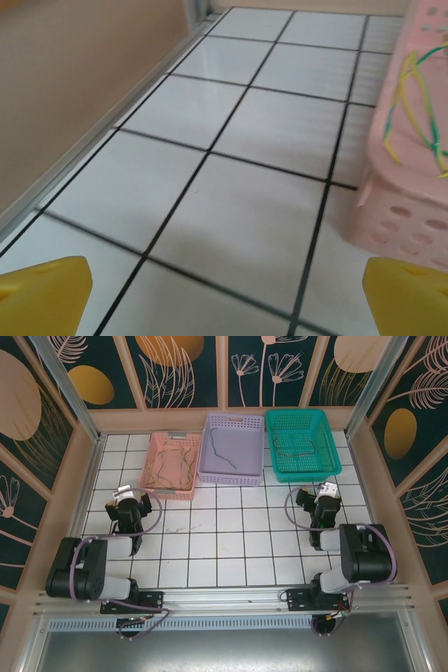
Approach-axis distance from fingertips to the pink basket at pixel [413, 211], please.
Around 1.1 inches to go.
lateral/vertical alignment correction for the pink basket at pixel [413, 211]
3.1 inches to the right and 0.2 inches up, then it's aligned.
